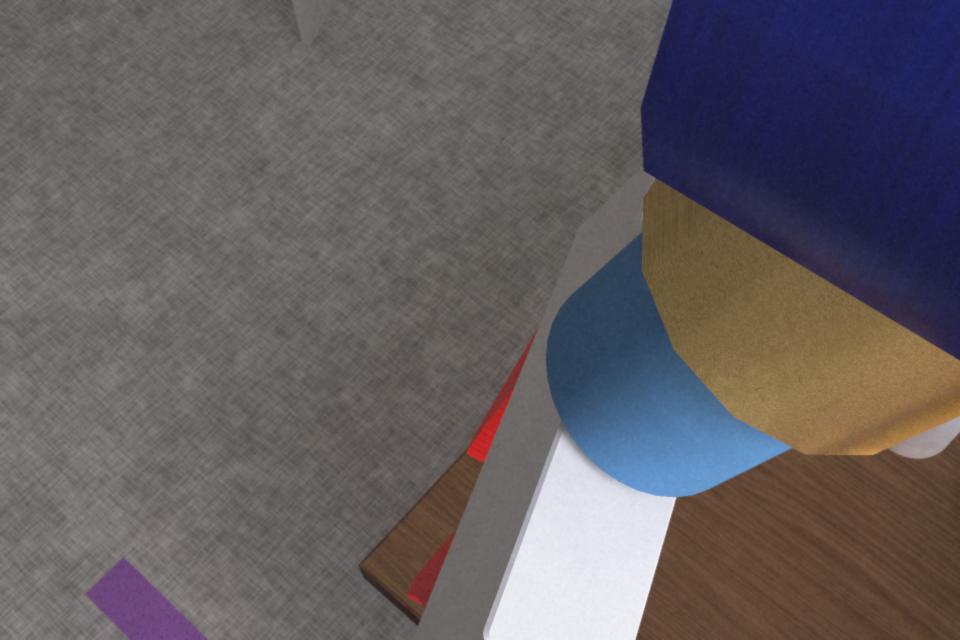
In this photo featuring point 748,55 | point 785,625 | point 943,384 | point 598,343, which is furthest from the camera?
point 785,625

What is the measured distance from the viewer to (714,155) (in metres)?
0.159

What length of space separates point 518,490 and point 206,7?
1.957 metres

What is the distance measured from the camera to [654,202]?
208mm

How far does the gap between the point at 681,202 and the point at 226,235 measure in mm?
1680

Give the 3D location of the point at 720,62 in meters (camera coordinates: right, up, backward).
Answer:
(0.031, 0.033, -0.149)

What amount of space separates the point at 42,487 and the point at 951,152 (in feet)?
5.416

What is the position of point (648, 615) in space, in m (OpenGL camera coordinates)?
(0.098, -0.172, -0.666)

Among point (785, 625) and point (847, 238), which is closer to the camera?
point (847, 238)

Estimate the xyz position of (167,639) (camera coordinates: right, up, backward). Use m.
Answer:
(-0.122, -0.125, -0.448)

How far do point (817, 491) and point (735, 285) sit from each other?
1.808 feet

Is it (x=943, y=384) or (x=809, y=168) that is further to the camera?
(x=943, y=384)

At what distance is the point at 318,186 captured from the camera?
185.8 centimetres

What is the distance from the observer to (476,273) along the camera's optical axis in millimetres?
1773

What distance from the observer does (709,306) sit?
19.2 cm

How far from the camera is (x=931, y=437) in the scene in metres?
0.679

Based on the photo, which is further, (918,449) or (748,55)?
(918,449)

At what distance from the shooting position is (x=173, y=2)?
2.058m

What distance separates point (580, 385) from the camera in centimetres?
24.0

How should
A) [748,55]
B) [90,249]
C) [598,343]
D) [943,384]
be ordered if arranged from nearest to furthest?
[748,55], [943,384], [598,343], [90,249]

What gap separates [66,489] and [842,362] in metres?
1.593

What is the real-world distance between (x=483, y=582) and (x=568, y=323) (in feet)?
0.190

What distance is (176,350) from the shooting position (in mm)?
1720
